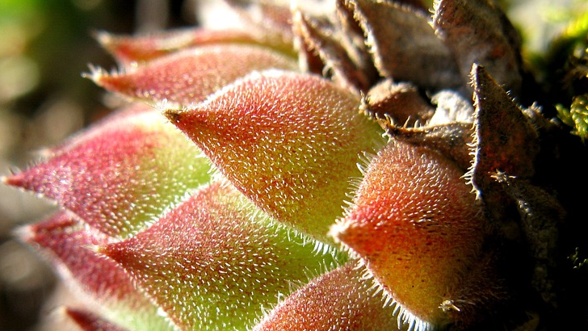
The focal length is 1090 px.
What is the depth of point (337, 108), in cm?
5.6
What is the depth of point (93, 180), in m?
0.058
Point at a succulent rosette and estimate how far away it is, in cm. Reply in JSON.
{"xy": [308, 228], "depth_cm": 5.4}
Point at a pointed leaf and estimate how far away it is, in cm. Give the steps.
Position in the image: (218, 265)
Endpoints: (102, 250), (333, 265)
Size in pixels = √((333 − 102)² + (265 − 250)²) = 231 px
Actual size ≈ 1.2 cm
Distance from the camera = focal length × actual size / size in pixels = 1090 × 1.2 / 231 = 5.7 cm
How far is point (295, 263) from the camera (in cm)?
5.6
